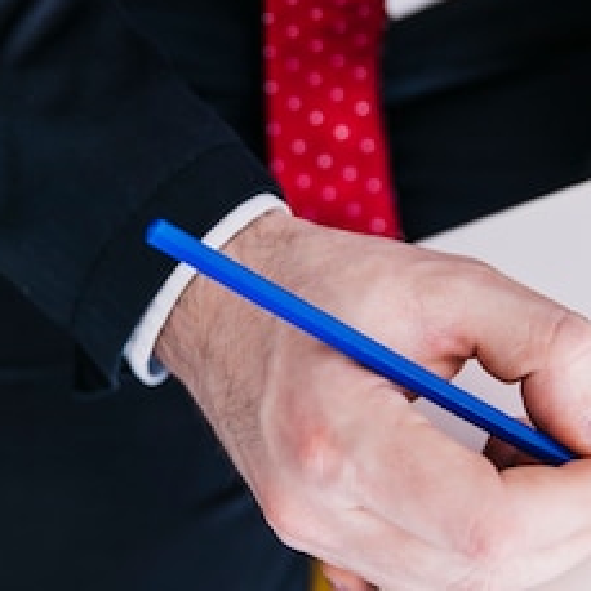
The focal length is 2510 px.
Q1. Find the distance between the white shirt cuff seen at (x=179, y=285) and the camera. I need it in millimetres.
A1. That's 750 millimetres.

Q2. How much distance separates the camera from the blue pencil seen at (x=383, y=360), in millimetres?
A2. That's 665 millimetres.

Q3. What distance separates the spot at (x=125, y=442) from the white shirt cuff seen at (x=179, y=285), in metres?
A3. Estimated: 0.147 metres.

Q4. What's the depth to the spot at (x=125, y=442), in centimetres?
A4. Its depth is about 88.4 centimetres.

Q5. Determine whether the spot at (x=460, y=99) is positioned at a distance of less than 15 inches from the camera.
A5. no

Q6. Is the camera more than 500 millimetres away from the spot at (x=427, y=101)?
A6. yes

